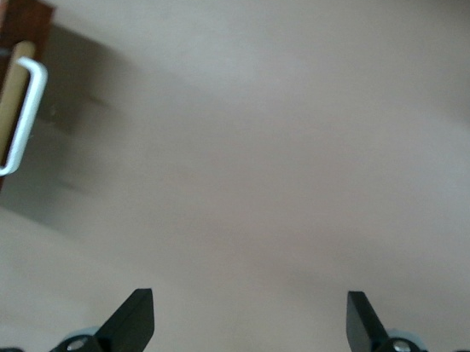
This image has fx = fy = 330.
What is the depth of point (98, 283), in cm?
64.4
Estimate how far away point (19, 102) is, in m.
0.459
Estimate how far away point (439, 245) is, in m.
0.584
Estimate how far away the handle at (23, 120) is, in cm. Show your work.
Real span ≈ 15.5 cm
Edge pixels: (16, 169), (33, 60)
Apparent span = √((33 - 16)² + (169 - 60)²) = 110 px
Depth = focal length · real span / apparent span = 330 · 15.5 / 110 = 46.5 cm
